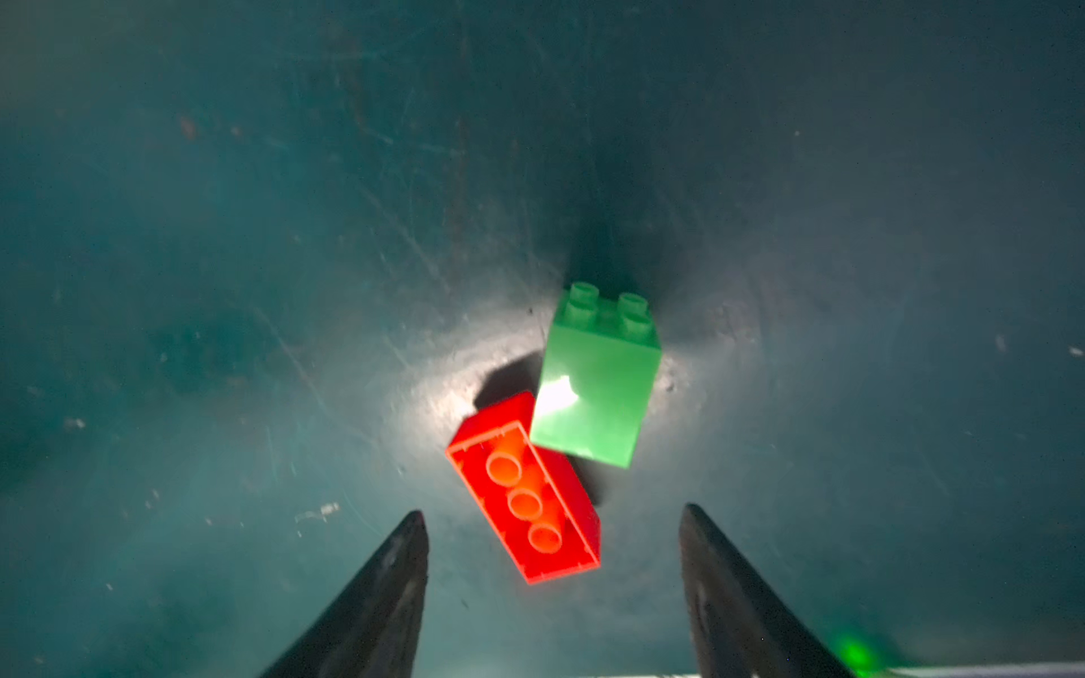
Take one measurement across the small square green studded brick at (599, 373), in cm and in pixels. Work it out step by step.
Actual span ≈ 3.2 cm
Endpoints: (543, 359), (652, 386)
Span in the image = √((652 − 543)² + (386 − 359)²) = 112 px
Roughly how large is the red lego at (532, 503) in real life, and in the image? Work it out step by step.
Actual span ≈ 6.8 cm
Endpoints: (481, 410), (571, 574)
Span in the image = √((571 − 481)² + (574 − 410)²) = 187 px
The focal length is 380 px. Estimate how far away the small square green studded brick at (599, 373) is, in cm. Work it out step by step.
Depth = focal length × actual span ÷ span in the image = 380 × 3.2 ÷ 112 = 10.9 cm
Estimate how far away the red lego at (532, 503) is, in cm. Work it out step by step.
Depth = focal length × actual span ÷ span in the image = 380 × 6.8 ÷ 187 = 13.8 cm
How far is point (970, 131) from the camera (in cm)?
10.4
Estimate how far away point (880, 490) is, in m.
0.141
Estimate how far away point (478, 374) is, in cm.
15.0
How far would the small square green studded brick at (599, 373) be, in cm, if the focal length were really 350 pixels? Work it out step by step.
Depth = focal length × actual span ÷ span in the image = 350 × 3.2 ÷ 112 = 10.0 cm
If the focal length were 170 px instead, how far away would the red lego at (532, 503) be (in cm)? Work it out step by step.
Depth = focal length × actual span ÷ span in the image = 170 × 6.8 ÷ 187 = 6.2 cm
